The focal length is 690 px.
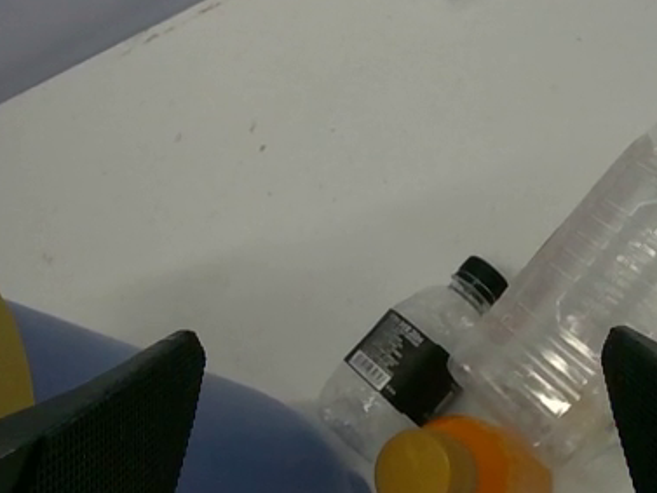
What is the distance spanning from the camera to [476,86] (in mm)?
495

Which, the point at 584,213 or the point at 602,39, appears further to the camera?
the point at 602,39

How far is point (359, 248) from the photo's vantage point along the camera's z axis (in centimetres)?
50.5

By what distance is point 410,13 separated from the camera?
1.824 ft

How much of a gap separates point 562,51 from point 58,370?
0.378 metres

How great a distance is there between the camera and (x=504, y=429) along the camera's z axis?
0.338 m

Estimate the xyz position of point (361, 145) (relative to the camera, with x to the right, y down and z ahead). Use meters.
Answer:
(0.027, -0.079, 0.537)

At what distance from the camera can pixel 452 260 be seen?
45.8 centimetres

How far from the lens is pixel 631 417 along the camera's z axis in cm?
12.4

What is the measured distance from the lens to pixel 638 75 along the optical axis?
1.399 feet

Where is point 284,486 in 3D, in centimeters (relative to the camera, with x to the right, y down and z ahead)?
(-2.1, 12.1, 34.9)

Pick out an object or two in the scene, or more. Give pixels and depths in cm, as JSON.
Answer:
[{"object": "upright orange bottle", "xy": [462, 485], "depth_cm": 29.7}, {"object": "small black-capped bottle", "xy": [415, 361], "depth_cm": 38.7}]

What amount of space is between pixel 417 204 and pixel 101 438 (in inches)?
15.82

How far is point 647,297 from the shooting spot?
1.021 ft

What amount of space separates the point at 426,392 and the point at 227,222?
0.871 ft

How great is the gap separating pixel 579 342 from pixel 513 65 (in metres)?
0.242

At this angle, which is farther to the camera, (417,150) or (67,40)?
(67,40)

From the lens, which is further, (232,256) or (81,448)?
(232,256)
